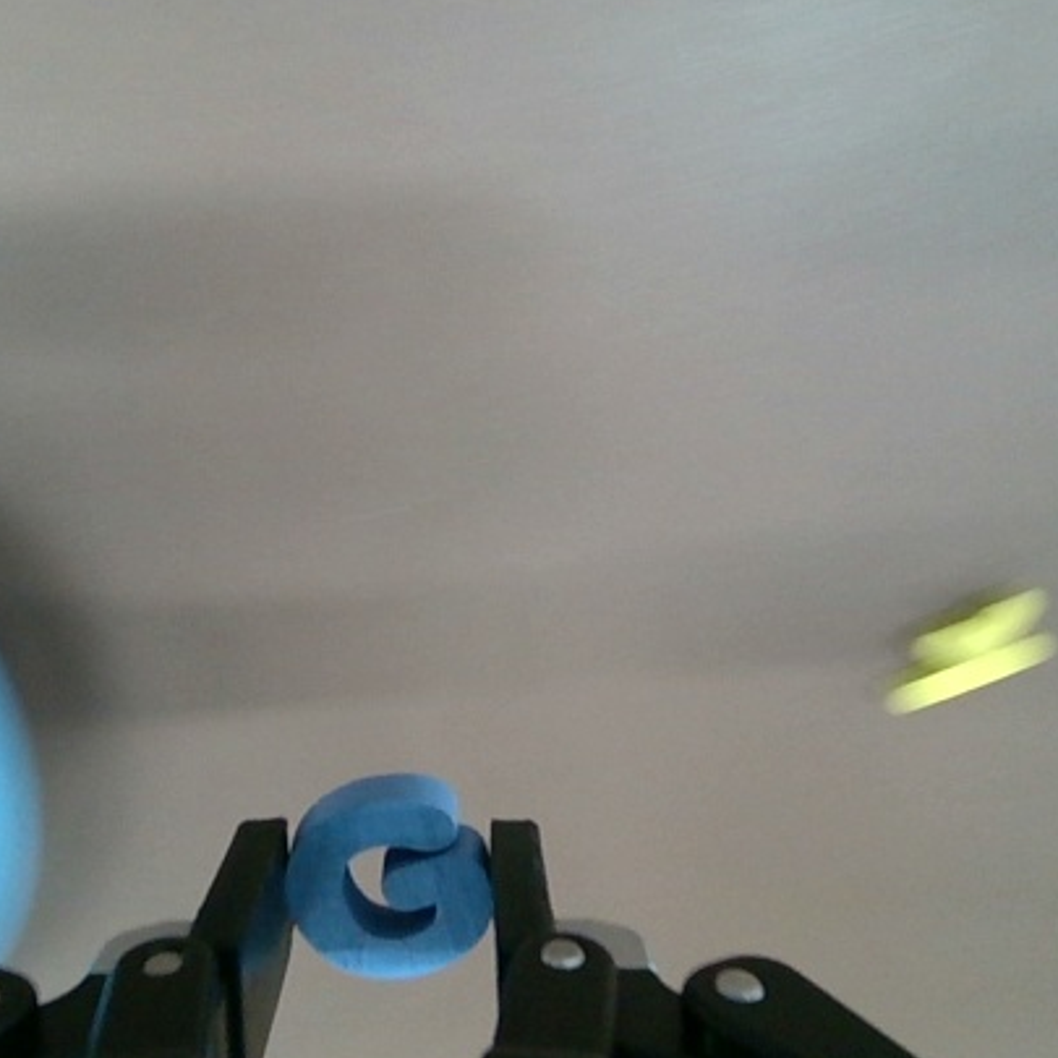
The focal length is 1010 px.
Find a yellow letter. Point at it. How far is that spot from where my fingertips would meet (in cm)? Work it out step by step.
Where the fingertips would meet: pixel (385, 873), depth ≈ 16.4 cm
Yellow letter: pixel (970, 651), depth ≈ 25.8 cm
Forward = object depth - fingertip depth = 25.8 - 16.4 = 9.4 cm
Right of the fingertips ≈ 14.4 cm
Down from the fingertips ≈ -2.2 cm
Total distance = √(forward² + right² + down²) = √(9.4² + 14.4² + (-2.2)²) = 17.3 cm
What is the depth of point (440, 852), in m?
0.148
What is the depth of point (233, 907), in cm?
13.0
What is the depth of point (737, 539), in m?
0.256
